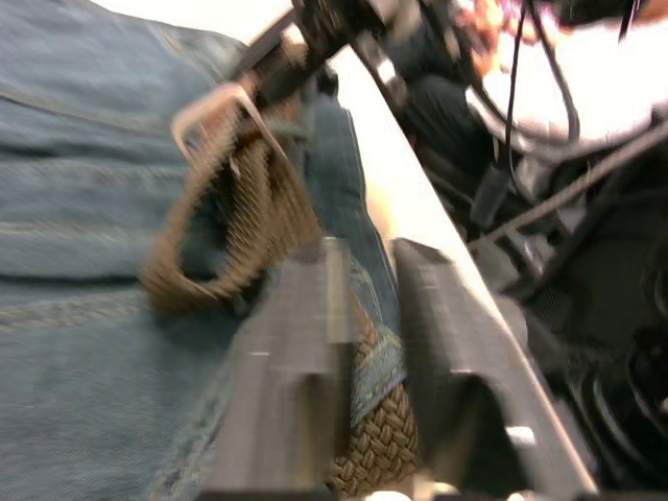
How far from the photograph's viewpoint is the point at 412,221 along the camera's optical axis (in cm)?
30.6

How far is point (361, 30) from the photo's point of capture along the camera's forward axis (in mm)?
187

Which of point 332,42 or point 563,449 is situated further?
point 332,42

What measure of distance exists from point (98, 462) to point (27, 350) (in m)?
0.051

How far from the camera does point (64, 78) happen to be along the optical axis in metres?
0.278

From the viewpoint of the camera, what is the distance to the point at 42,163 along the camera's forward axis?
21.6 cm

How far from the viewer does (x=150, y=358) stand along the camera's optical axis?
15.7cm

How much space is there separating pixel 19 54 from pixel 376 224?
0.273m

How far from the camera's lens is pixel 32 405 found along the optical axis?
0.442 feet

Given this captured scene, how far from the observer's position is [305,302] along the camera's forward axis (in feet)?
0.227

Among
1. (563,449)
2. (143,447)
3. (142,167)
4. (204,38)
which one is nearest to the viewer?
(563,449)

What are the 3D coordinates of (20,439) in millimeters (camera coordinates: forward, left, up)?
(127, 98, -60)

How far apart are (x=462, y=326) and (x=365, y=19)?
0.165 metres

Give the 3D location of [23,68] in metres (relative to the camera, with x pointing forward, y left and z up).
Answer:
(0.273, 0.208, 0.121)

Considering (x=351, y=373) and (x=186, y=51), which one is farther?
(x=186, y=51)

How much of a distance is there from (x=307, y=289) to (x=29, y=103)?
27.2 cm

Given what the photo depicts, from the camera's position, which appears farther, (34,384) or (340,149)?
(340,149)

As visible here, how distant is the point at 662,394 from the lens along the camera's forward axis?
239 mm

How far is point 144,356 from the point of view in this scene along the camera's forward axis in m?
0.157

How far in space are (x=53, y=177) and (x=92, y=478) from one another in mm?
155

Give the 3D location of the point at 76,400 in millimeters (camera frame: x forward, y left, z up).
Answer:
(140, 88, -52)

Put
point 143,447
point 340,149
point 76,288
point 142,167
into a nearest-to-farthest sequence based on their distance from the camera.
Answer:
point 143,447 → point 76,288 → point 142,167 → point 340,149
